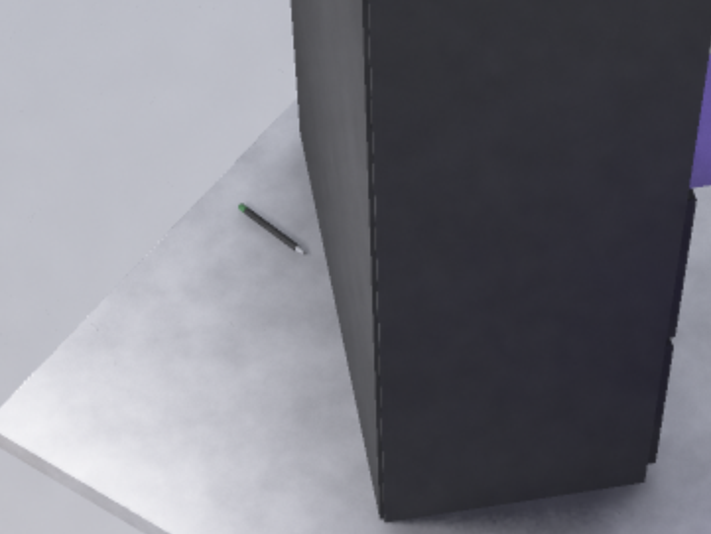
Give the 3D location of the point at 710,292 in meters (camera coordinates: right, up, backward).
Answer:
(0.319, -0.023, -1.658)

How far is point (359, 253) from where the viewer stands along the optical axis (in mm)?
1345

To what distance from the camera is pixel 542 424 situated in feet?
4.731

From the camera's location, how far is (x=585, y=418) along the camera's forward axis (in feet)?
4.743

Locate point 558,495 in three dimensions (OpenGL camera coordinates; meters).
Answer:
(0.167, -0.188, -1.522)

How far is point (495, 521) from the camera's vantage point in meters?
1.509

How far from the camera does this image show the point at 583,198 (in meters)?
1.248

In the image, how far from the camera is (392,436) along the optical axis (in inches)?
55.94

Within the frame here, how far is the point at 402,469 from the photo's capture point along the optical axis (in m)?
1.457

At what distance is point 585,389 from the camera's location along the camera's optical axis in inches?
55.74

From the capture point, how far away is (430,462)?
4.775 feet
